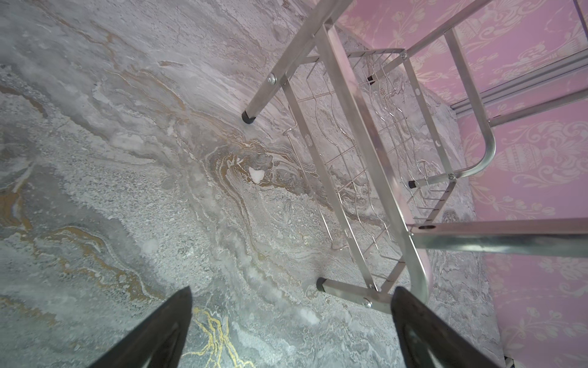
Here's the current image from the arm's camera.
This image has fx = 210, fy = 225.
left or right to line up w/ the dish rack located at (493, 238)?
The answer is right.
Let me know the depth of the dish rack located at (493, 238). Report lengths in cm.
The dish rack located at (493, 238) sits about 11.4 centimeters away.
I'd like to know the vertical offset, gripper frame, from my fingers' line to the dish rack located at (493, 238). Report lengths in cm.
Approximately 1.0 centimeters up.
